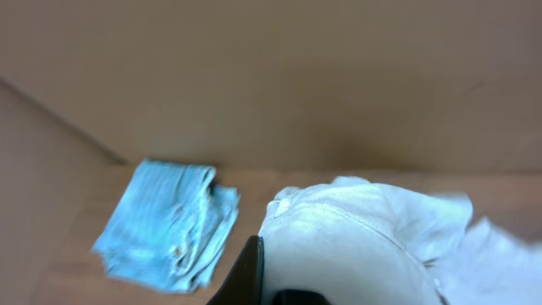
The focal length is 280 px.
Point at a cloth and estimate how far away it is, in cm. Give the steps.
Pixel: (158, 246)
Edges: (143, 285), (192, 165)
Size in pixels = sqrt((192 - 143)**2 + (285 - 165)**2) = 130 px
True size ~ 25.6 cm
Depth = focal length * true size / size in pixels = 280 * 25.6 / 130 = 55.1 cm
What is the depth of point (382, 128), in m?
0.431
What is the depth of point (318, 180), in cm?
57.3
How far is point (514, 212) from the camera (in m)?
0.451
